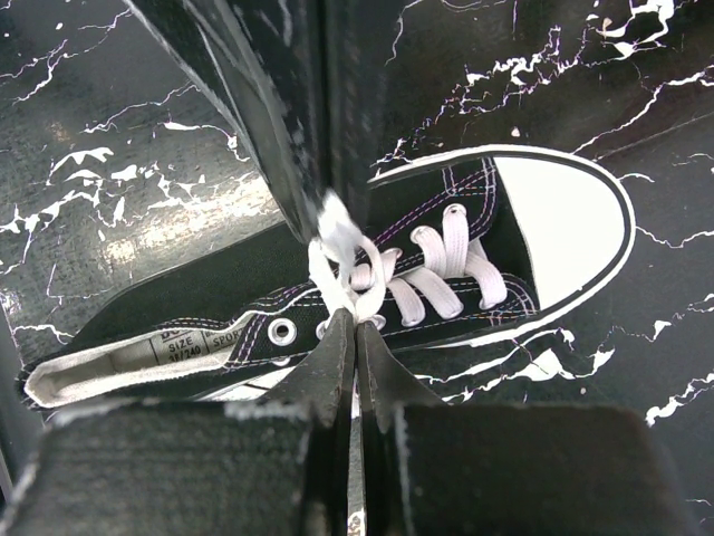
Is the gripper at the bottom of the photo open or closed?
Its tips are closed.
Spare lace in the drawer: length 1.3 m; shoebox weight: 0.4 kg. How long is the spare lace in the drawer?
The spare lace is 1.3 m long.
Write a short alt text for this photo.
Black sneaker on a marble-patterned surface
For this photo, is the spot at 642,165 or the spot at 499,288 closer to the camera?
the spot at 499,288
How far is the white toe cap at 558,218 from me, looking through this camera in millimetres? No need to be exact. Don't use digits.
one hundred eighty-one millimetres
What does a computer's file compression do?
Makes files take less space
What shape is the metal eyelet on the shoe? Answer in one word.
Round
